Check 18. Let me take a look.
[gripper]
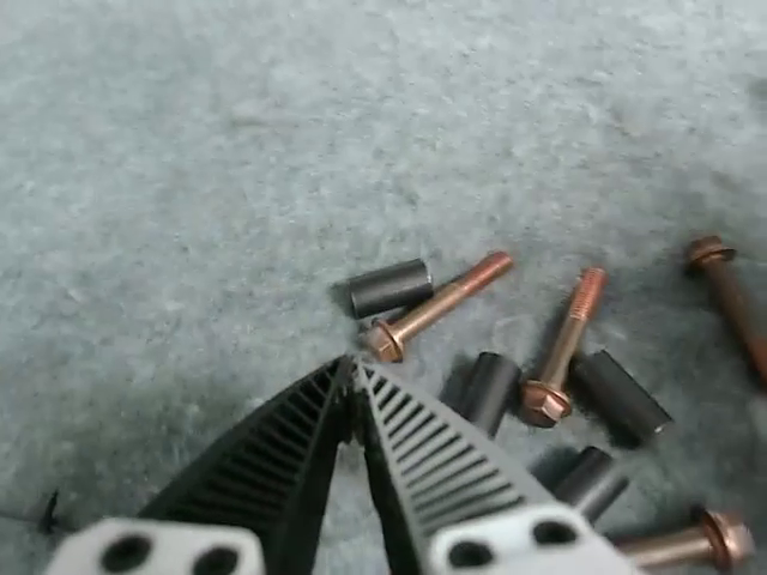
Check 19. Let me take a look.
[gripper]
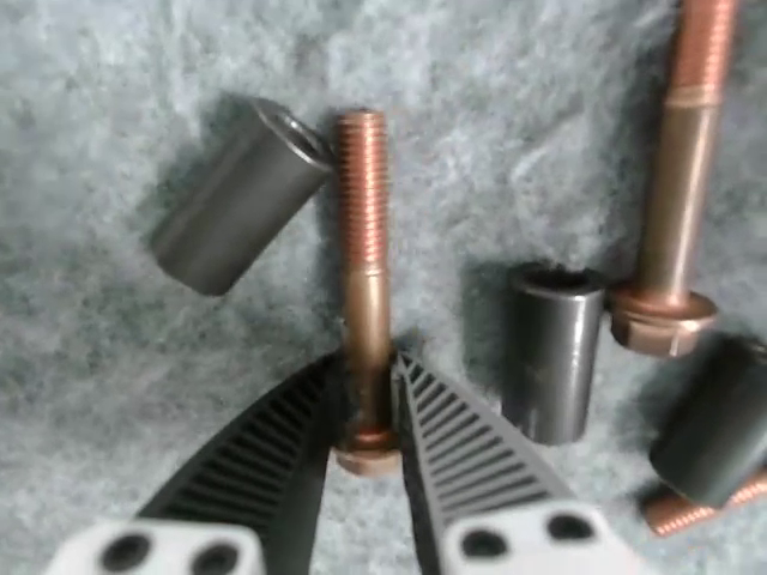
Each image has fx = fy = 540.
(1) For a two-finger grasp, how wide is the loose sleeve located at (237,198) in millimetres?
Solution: 17 millimetres.
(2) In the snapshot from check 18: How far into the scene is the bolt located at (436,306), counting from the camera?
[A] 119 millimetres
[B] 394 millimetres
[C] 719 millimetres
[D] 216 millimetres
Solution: [D] 216 millimetres
